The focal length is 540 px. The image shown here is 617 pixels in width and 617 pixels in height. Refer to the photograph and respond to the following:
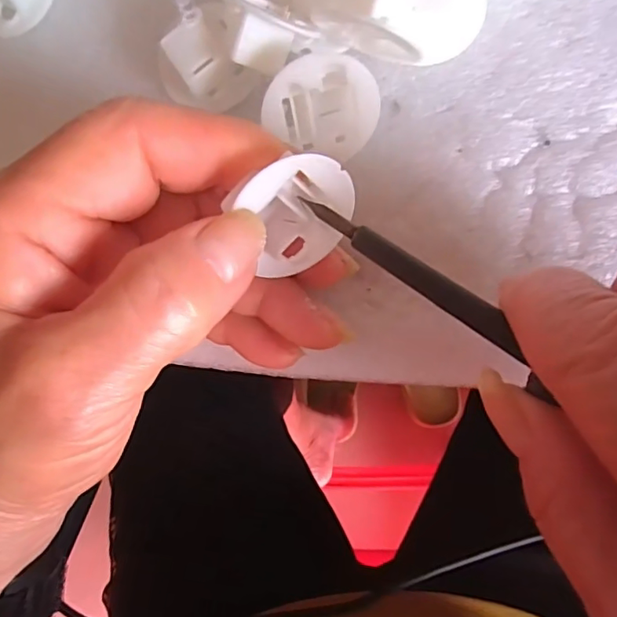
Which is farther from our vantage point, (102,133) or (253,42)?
(253,42)

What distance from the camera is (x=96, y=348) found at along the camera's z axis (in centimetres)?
10.6

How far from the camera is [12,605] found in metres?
0.15

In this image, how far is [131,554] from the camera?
36.6cm

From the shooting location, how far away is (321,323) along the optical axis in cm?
15.1

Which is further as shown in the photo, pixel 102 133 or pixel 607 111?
pixel 607 111

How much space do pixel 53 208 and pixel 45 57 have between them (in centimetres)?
10.5

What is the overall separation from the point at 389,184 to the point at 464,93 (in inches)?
1.36

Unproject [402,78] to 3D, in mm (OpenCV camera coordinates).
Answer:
(27, -68, 180)

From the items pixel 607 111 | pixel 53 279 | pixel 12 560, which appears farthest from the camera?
pixel 607 111

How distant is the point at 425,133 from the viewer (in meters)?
0.18

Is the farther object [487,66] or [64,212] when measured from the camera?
[487,66]

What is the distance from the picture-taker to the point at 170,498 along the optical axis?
1.251 feet

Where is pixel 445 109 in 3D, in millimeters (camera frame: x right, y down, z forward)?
(40, -58, 179)

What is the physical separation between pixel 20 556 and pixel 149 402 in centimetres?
25.0

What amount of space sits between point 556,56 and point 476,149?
0.108 feet

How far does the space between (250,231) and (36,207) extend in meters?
0.05

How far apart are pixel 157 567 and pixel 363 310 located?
293mm

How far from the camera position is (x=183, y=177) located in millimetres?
130

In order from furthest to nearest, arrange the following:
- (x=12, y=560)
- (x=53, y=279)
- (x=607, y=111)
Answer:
1. (x=607, y=111)
2. (x=12, y=560)
3. (x=53, y=279)

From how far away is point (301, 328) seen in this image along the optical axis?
152 millimetres

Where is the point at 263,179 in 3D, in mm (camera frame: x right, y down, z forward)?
(-11, -28, 125)

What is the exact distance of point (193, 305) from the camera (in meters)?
0.11
